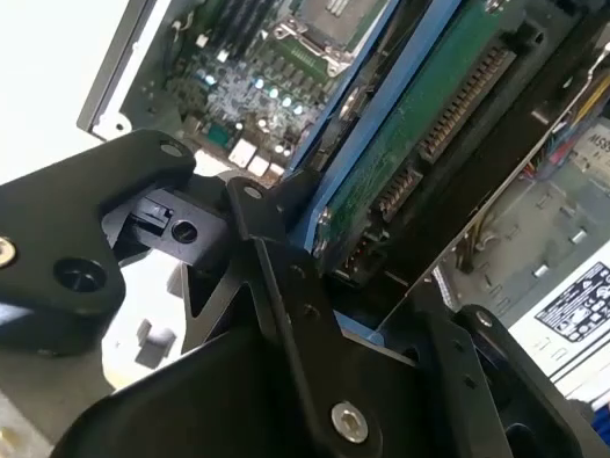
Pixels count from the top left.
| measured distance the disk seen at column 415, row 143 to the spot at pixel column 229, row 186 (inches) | 1.9 |
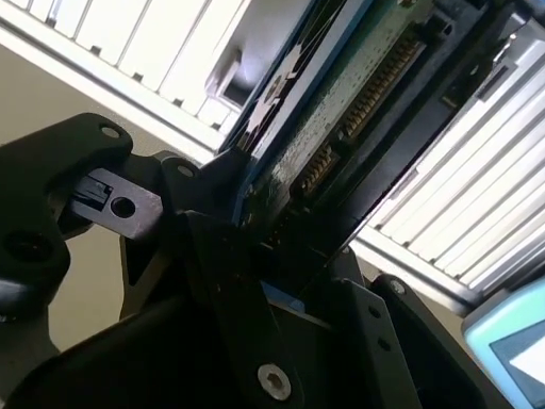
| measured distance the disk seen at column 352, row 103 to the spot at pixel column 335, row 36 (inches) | 1.2 |
